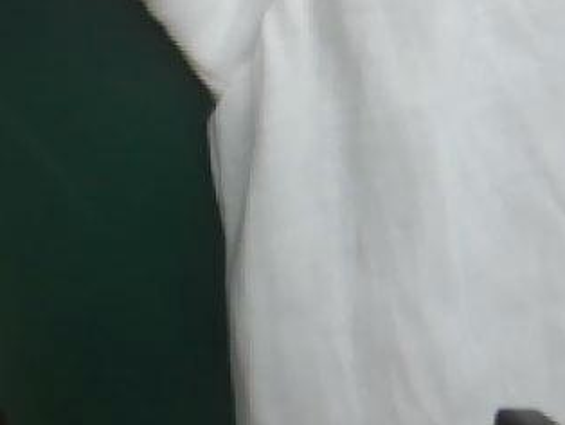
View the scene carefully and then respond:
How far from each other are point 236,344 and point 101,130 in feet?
0.168

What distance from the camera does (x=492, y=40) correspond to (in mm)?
180

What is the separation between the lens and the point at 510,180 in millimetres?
182

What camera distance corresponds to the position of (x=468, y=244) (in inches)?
7.14

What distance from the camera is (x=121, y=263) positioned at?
7.04 inches

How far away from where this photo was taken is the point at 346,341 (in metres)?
0.181

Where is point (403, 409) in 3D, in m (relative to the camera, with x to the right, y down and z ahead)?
(0.025, 0.041, 0.183)

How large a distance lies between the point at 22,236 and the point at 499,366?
10.0cm

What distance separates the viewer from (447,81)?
179 millimetres

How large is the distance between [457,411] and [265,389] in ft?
0.130

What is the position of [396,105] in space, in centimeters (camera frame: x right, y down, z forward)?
(2.2, -2.1, 17.7)

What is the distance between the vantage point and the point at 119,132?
17.6 cm

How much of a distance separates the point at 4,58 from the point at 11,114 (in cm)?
1.1

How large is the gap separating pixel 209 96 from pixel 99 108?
0.022 meters

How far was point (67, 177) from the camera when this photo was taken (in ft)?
0.580

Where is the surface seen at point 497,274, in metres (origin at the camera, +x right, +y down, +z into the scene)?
(0.044, 0.013, 0.182)

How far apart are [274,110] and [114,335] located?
0.184 feet

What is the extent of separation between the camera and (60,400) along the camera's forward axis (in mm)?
181
